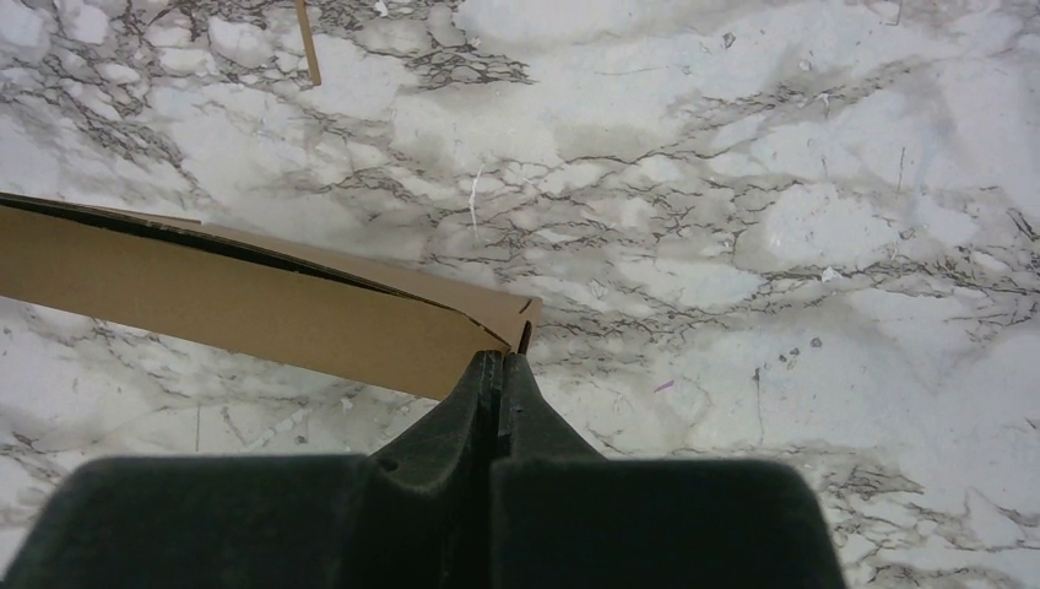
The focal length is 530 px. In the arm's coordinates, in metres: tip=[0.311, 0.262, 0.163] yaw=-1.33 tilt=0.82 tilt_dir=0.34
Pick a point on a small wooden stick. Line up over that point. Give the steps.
Small wooden stick: at (304, 27)
Spot straight below the gripper: (544, 315)
Gap right in the image ≈ -0.130 m
Gap up in the image ≈ 0.161 m
Image right, in the arm's axes = (cos(yaw), sin(yaw)) = (cos(-1.33), sin(-1.33)) = (0.238, -0.971)
Image up, in the arm's axes = (-sin(yaw), cos(yaw)) = (0.971, 0.238)
Move = gap right × image right + gap up × image up = -0.130 × (0.238, -0.971) + 0.161 × (0.971, 0.238) = (0.125, 0.165) m
Target = tip + move = (0.311, 0.262) + (0.125, 0.165) = (0.436, 0.427) m
Length of the move = √(0.125² + 0.165²) = 0.207 m
Already lined up (within 0.02 m)? 0.207 ≥ 0.02, so no
